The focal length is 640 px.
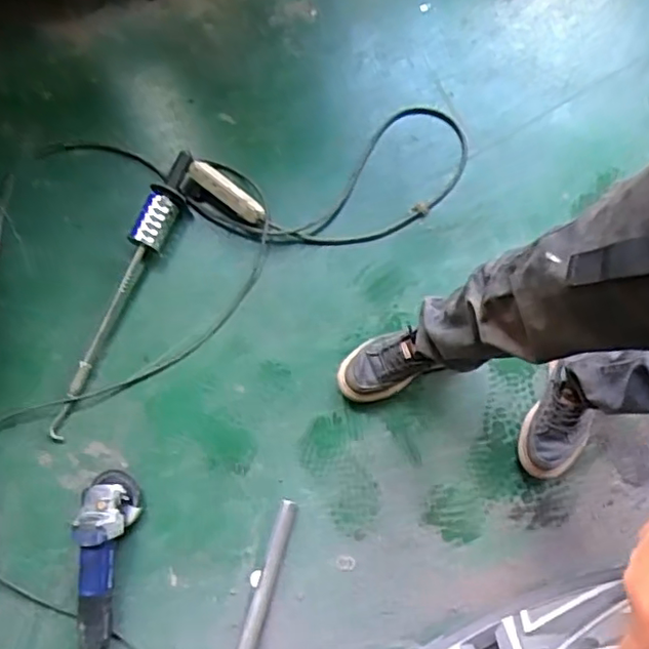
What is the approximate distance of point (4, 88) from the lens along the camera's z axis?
1264mm

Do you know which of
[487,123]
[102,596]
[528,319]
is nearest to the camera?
[528,319]

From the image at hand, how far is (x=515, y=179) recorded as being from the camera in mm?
1331

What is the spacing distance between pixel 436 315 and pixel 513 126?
1.896 feet

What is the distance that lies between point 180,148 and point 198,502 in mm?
692

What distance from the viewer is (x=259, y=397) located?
119.6cm

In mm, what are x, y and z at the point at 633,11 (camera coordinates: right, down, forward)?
(691, -700, 1422)

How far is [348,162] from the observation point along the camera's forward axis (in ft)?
4.391

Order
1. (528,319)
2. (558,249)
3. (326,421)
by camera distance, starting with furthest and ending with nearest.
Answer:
(326,421) → (528,319) → (558,249)

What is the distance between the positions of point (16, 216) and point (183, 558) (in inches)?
27.96

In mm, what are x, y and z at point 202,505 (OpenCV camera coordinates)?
(-218, 325, 1145)

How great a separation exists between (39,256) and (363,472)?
0.732m

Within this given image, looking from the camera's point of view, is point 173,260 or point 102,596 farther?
point 173,260

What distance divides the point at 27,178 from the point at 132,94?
277mm

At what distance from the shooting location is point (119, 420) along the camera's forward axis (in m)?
1.172

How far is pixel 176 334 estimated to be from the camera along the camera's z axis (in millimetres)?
1220

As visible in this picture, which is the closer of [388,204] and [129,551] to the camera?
[129,551]

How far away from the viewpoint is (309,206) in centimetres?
135.6

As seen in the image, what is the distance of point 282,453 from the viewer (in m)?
1.167

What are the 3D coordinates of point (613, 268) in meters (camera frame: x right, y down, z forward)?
(0.241, -0.047, 0.531)

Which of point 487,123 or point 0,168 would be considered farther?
point 487,123

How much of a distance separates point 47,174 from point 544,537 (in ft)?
3.813

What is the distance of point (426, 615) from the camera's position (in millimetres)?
1101
